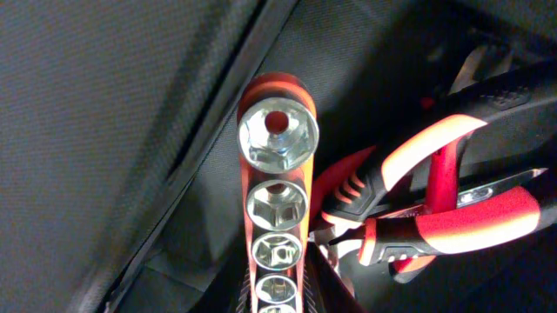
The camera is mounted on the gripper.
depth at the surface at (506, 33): 4.0 inches.
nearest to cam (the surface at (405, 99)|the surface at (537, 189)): The surface at (537, 189).
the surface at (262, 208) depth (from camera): 2.8 inches.
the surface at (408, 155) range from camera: 3.9 inches.
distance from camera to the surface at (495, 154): 5.2 inches.
